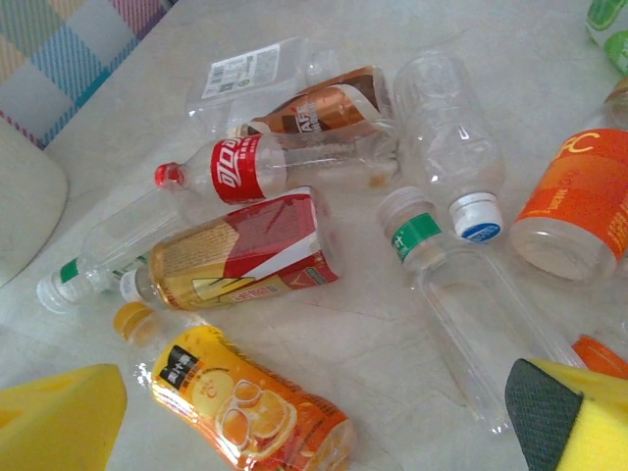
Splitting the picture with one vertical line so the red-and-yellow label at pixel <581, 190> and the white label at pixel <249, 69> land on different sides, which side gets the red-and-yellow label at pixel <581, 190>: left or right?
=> right
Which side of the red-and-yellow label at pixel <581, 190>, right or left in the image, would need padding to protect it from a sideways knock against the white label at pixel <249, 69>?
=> left
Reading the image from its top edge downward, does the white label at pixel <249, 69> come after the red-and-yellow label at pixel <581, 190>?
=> no
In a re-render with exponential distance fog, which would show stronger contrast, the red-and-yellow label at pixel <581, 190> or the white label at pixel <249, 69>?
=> the red-and-yellow label
